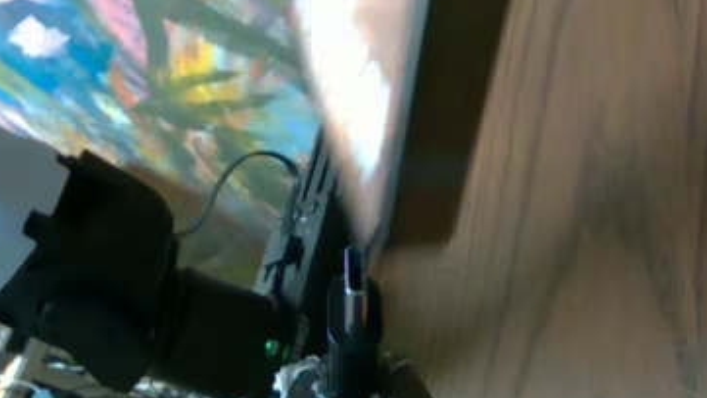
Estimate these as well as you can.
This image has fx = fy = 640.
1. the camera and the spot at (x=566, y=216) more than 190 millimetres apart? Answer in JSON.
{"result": true}
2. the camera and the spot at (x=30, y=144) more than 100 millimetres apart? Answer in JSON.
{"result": true}
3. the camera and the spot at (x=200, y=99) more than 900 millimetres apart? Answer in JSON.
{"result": true}
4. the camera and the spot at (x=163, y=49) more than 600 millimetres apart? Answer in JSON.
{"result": true}
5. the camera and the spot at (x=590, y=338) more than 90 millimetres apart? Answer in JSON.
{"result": true}
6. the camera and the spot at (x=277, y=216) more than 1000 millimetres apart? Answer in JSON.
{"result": true}
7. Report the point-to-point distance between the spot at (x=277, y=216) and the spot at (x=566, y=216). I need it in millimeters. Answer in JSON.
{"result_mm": 1354}
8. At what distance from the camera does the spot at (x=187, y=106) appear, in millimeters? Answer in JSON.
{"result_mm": 1251}
